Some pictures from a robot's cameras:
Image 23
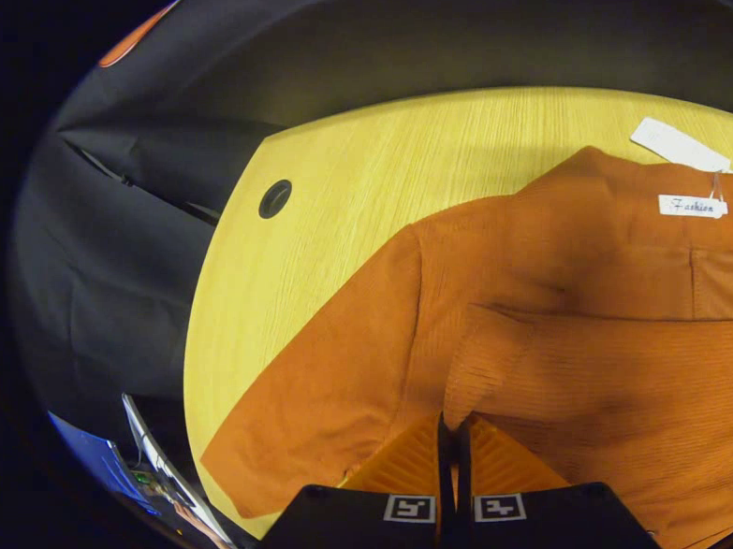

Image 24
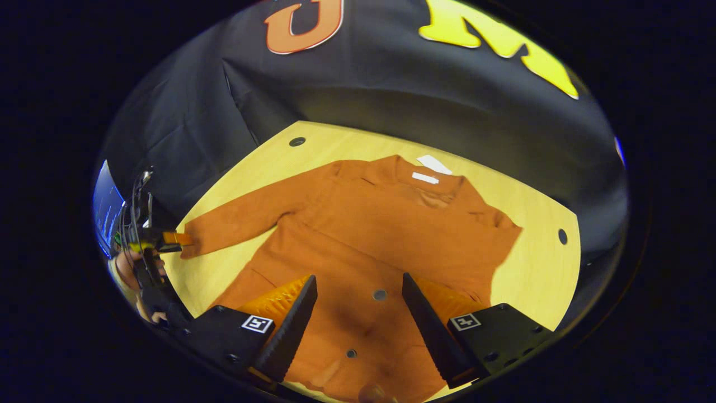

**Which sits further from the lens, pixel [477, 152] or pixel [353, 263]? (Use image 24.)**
pixel [477, 152]

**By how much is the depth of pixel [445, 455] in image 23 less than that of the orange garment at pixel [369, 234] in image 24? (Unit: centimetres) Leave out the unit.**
18.5

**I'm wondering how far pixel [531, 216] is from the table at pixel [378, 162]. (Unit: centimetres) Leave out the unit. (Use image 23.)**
15.3

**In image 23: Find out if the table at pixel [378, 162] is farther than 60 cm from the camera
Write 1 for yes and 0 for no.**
0

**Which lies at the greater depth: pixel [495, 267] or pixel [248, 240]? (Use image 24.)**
pixel [248, 240]

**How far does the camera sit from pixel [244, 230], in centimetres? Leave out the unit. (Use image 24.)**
30.6

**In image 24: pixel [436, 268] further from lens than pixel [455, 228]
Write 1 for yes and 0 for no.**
0

